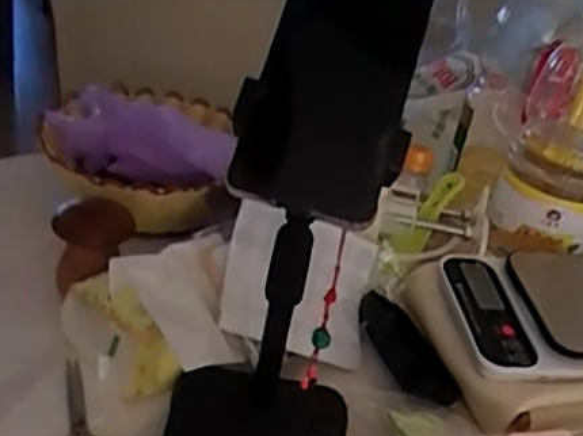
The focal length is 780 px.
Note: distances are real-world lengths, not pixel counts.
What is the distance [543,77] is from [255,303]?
331 millimetres

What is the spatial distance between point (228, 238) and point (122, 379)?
0.413ft

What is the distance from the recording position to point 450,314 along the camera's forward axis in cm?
60.1

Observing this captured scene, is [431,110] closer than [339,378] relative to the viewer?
No

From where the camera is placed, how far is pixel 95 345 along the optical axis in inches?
21.95

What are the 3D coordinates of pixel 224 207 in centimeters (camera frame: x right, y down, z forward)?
(-5.8, -0.9, 67.4)

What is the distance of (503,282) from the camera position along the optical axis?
621mm

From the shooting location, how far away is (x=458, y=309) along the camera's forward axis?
1.965ft

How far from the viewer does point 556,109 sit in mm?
714

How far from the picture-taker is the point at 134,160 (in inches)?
27.70

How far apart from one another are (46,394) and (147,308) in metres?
0.090

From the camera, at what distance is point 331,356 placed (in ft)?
1.997

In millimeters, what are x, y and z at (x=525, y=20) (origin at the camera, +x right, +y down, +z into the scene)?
(220, -185, 732)

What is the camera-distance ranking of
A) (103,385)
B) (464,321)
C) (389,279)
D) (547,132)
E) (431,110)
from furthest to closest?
(431,110) > (547,132) > (389,279) > (464,321) > (103,385)

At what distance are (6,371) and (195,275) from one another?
0.486 ft

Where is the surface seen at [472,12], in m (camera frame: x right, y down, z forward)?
(0.332, -0.377, 1.429)

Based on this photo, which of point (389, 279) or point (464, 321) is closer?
point (464, 321)

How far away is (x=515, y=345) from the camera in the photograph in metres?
0.578

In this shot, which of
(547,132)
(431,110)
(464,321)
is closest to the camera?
(464,321)

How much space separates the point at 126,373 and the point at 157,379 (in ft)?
0.077

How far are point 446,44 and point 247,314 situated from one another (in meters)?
0.895

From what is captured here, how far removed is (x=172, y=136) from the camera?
2.296 feet

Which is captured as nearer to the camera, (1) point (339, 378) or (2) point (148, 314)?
(2) point (148, 314)
